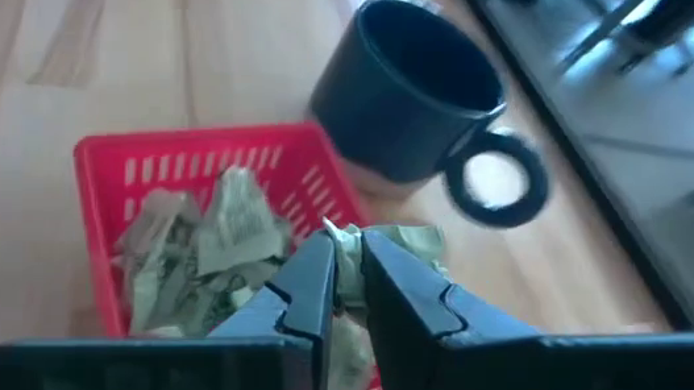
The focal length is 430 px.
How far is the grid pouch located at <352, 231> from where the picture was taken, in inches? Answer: Not in view
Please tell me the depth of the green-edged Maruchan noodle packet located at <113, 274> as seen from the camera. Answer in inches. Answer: No green-edged Maruchan noodle packet in this image
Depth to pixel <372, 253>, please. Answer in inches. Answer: 3.7
